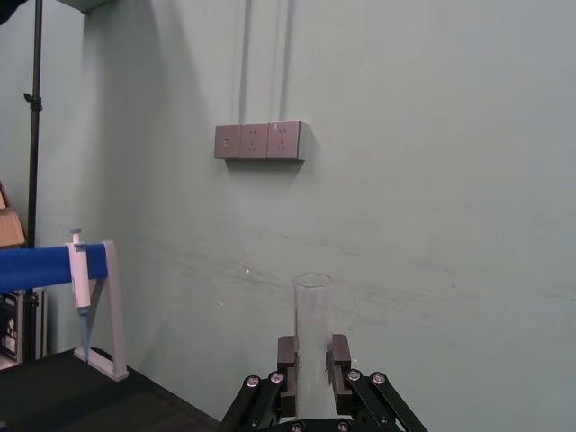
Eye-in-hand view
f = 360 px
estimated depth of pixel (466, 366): 65.1cm.
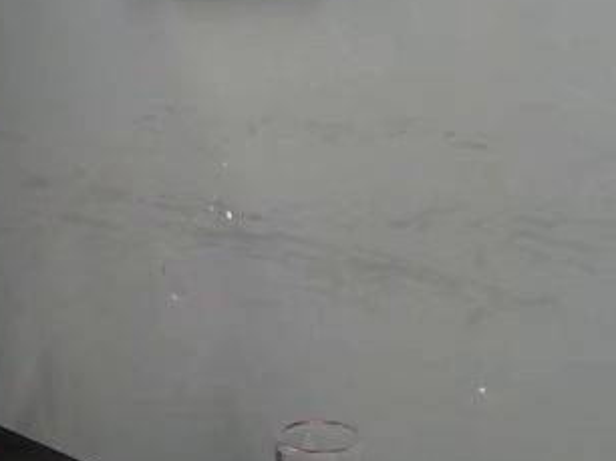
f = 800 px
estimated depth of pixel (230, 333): 94.5cm.
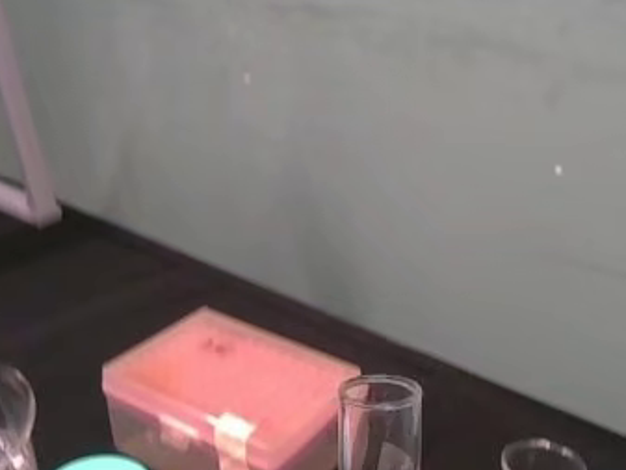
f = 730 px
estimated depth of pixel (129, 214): 118.1cm.
